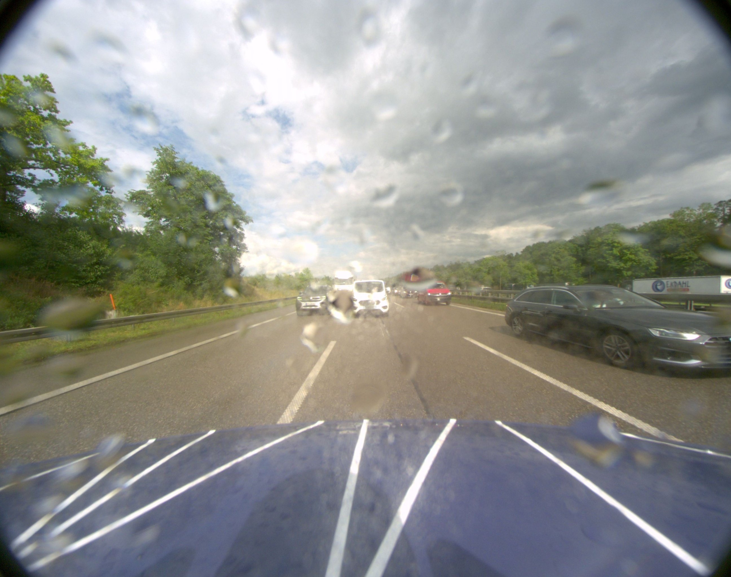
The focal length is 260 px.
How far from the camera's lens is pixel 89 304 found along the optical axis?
11618 millimetres

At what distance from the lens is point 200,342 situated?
8.57m

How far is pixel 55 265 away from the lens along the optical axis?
11.3 meters

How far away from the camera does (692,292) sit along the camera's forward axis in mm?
40161

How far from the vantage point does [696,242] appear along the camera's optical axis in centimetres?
5021

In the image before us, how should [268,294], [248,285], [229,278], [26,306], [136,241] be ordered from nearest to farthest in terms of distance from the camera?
[26,306]
[136,241]
[229,278]
[248,285]
[268,294]

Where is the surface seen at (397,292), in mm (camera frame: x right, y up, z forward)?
(5396, -239, 44832)

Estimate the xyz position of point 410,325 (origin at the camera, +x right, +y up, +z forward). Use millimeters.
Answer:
(1844, -1460, 10859)

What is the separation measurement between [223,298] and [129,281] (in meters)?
7.47

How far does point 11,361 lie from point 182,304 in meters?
10.0

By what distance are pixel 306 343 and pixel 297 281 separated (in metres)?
57.1

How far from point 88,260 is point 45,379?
9718mm

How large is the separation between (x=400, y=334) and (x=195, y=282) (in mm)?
17362

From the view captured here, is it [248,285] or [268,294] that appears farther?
[268,294]

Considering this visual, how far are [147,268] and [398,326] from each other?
1570 centimetres

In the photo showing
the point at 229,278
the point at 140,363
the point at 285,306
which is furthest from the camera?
the point at 229,278

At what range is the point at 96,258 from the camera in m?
12.5

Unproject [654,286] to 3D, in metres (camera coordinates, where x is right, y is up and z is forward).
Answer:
(51.79, 0.93, 46.27)

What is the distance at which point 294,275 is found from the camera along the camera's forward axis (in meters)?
67.8

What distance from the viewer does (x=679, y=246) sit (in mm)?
53017

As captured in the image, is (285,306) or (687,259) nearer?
(285,306)

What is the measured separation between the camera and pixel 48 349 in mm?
7098

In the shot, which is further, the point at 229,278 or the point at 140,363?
the point at 229,278
